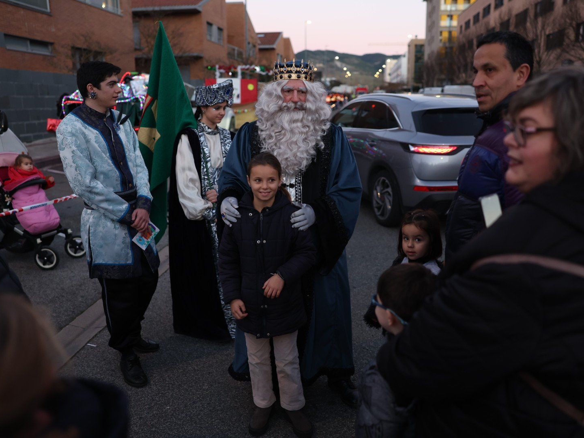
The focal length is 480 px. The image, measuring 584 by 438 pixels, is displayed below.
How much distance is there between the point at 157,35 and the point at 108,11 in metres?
21.8

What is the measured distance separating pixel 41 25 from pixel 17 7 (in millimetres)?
1290

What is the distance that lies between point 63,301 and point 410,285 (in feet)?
12.8

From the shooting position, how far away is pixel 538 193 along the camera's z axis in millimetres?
1070

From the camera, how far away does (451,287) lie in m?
1.14

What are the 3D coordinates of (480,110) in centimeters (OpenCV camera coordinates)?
(89, -51, 223)

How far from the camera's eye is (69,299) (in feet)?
14.6

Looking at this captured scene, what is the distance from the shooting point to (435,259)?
278cm

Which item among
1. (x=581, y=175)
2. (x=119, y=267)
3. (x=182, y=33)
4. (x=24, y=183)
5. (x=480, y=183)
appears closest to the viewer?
(x=581, y=175)

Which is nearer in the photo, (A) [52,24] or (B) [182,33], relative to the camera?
(A) [52,24]

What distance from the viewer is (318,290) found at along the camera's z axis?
2818 mm

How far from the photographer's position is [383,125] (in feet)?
22.4

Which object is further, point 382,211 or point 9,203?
point 382,211

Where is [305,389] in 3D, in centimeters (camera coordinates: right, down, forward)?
(9, 110, 306)

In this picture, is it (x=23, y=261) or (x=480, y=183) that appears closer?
(x=480, y=183)

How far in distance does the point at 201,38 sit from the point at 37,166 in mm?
24555

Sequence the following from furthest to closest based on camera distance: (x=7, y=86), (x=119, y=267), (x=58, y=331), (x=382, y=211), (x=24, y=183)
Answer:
(x=7, y=86), (x=382, y=211), (x=24, y=183), (x=58, y=331), (x=119, y=267)

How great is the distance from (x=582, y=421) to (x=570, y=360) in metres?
0.17

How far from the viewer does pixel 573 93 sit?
1.06 meters

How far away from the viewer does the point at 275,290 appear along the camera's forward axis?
237 centimetres

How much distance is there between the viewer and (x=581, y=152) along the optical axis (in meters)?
1.04

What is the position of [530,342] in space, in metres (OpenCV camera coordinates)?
(0.53, 0.27, 1.05)

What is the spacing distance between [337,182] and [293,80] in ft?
2.25
